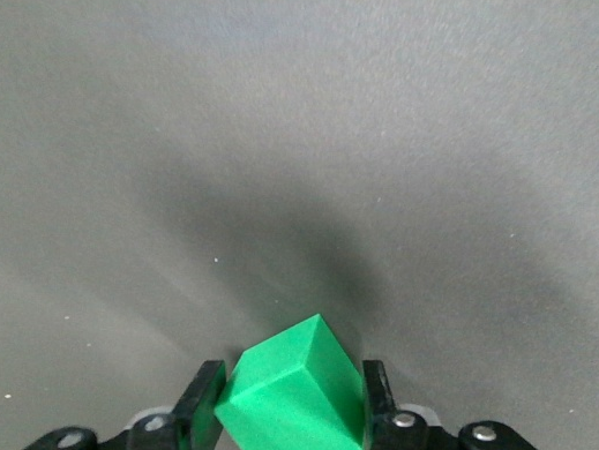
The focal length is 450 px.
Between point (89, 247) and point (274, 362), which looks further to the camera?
point (89, 247)

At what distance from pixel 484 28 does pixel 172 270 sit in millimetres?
130

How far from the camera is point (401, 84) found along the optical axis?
0.135 metres

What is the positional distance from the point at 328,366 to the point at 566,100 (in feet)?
0.352

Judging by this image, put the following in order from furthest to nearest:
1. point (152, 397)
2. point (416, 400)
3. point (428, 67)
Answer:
1. point (152, 397)
2. point (416, 400)
3. point (428, 67)

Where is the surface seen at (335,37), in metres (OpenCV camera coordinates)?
(0.011, -0.057, 0.136)

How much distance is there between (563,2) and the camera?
0.120 metres

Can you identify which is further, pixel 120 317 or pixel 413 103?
pixel 120 317

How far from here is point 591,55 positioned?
0.122 metres

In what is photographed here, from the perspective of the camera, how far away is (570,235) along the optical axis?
13.4 centimetres

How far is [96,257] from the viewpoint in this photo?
0.568 ft

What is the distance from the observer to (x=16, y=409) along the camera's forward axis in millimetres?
201

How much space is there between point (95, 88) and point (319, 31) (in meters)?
0.079

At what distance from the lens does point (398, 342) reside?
6.10 inches

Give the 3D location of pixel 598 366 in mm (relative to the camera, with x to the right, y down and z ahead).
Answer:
(99, 47, 142)

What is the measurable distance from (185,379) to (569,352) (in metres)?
0.141

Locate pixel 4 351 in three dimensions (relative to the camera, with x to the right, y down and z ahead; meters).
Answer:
(-0.126, 0.054, 0.194)

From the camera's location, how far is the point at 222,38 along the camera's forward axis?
143 millimetres

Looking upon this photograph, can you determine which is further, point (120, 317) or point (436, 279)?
point (120, 317)

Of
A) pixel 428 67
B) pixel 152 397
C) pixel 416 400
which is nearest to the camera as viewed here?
pixel 428 67

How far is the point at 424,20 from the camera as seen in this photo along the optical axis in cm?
12.9

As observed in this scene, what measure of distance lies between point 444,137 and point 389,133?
0.017 metres

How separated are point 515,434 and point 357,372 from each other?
0.209 feet
